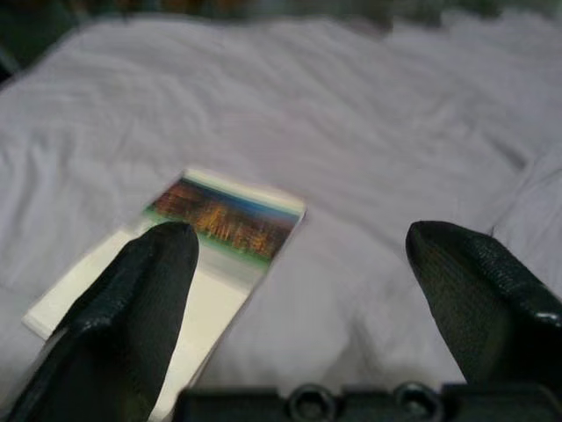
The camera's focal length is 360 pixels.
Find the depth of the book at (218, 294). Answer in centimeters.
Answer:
37.5
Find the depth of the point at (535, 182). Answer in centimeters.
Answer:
43.6
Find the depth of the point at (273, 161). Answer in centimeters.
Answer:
54.7
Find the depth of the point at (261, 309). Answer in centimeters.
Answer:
36.3
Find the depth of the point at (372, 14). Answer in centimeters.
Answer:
96.6
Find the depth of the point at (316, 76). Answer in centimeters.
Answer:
76.5
